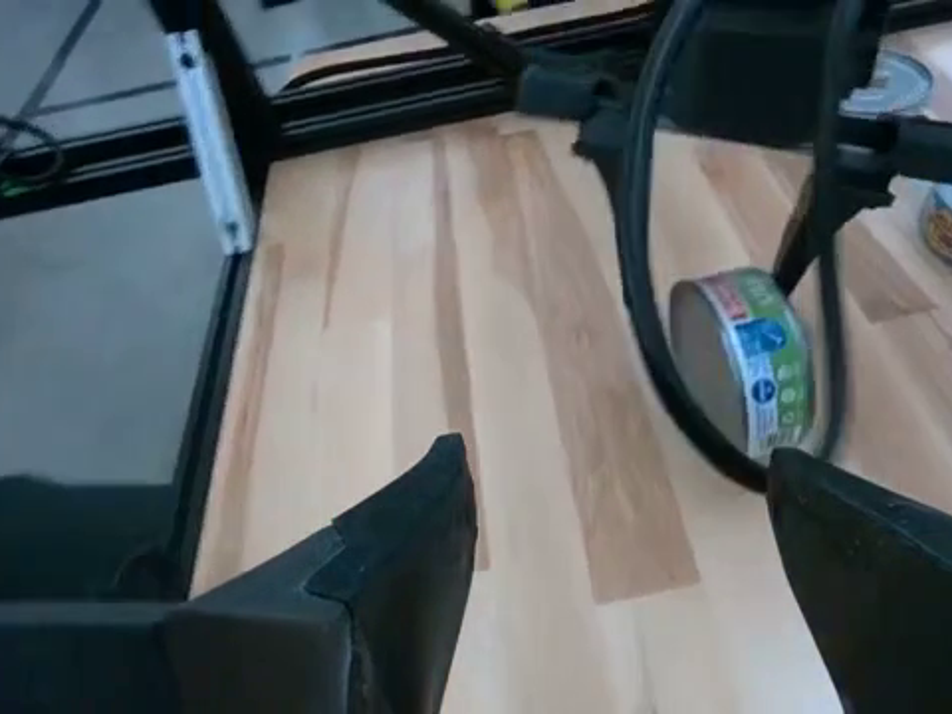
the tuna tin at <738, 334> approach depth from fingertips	0.148 metres
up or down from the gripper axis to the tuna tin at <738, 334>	down
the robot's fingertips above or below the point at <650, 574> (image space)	above
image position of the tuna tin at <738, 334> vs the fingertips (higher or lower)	higher
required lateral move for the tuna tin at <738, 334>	right
